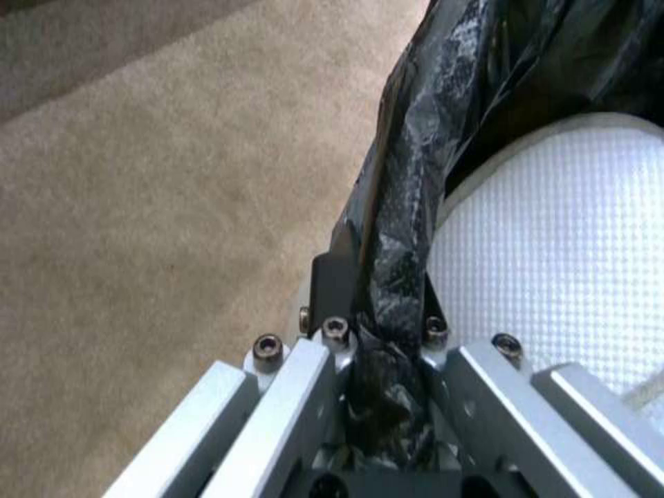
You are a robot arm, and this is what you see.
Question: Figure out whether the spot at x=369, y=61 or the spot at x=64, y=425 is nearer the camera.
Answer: the spot at x=64, y=425

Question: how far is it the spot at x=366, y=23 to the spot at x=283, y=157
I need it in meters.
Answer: 0.434 m

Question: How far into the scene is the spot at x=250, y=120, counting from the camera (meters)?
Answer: 0.612 m

